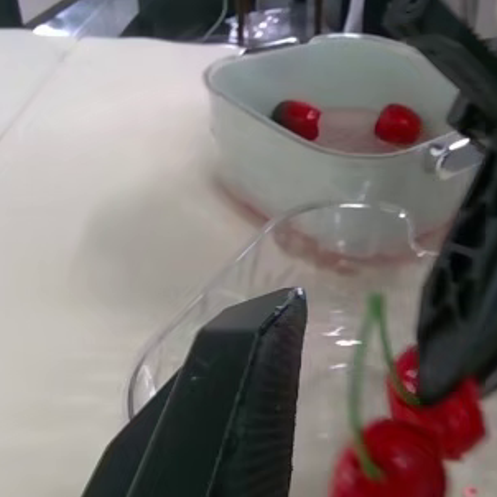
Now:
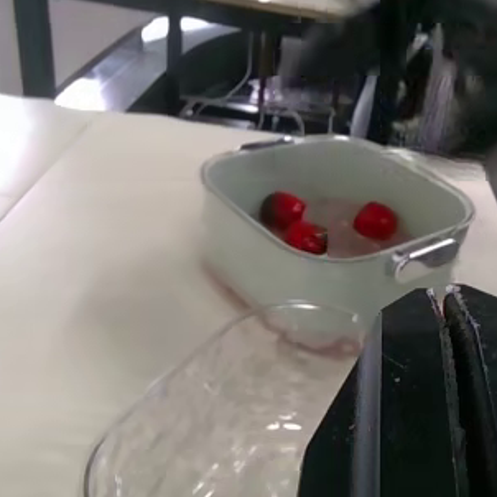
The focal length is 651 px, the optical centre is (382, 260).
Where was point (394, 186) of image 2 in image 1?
[410, 86]
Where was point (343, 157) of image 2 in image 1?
[355, 55]
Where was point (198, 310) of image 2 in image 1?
[217, 230]
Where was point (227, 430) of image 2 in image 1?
hidden
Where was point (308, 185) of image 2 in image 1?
[320, 90]
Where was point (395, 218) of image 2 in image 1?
[417, 119]
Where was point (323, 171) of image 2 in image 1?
[334, 76]
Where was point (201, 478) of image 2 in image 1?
hidden
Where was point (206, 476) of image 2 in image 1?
hidden
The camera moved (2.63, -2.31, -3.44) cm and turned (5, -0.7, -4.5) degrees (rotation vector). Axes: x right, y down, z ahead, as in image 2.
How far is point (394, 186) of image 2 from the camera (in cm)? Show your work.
Same point in image 1: (410, 86)
Lens distortion: small
Without the rotation = (410, 86) rotated by (-5, 0.7, 4.5) degrees = (428, 148)
Parallax in y = 148 - 186 = -38 px
Pixels from centre = 148 - 260 = -112 px
Depth = (focal length * move down - pixels from centre * move ahead) / parallax = (651 * (-2.31) - (-112) * (-3.44)) / (-38) = (-1503.81 - 385.28) / (-38) = -1889.09 / (-38) = 49.7 cm
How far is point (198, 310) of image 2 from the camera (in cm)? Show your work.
Same point in image 1: (217, 230)
Lens distortion: small
Without the rotation = (217, 230) rotated by (-5, 0.7, 4.5) degrees = (226, 274)
Parallax in y = 274 - 310 = -36 px
Pixels from centre = 274 - 260 = 14 px
Depth = (focal length * move down - pixels from centre * move ahead) / parallax = (651 * (-2.31) - 14 * (-3.44)) / (-36) = (-1503.81 - (-48.16)) / (-36) = -1455.65 / (-36) = 40.4 cm
